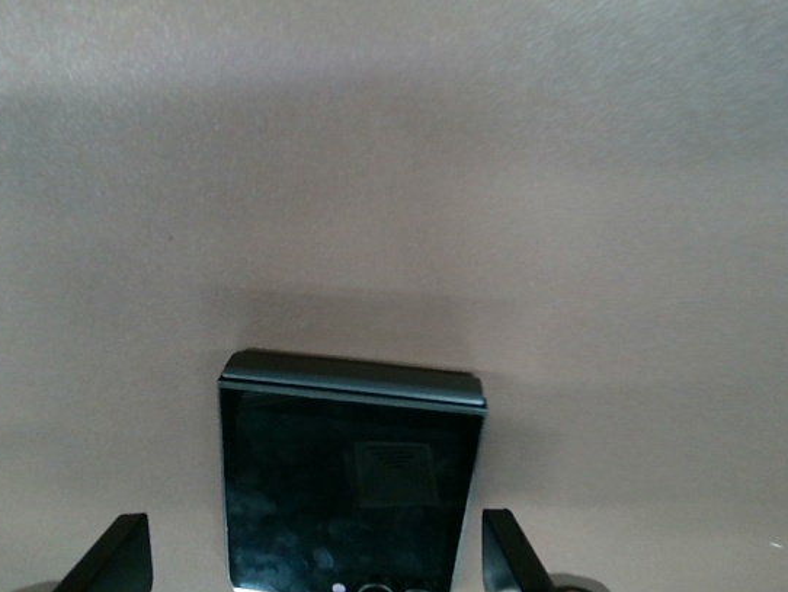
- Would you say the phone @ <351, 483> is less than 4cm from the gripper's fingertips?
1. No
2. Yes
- 2. Yes
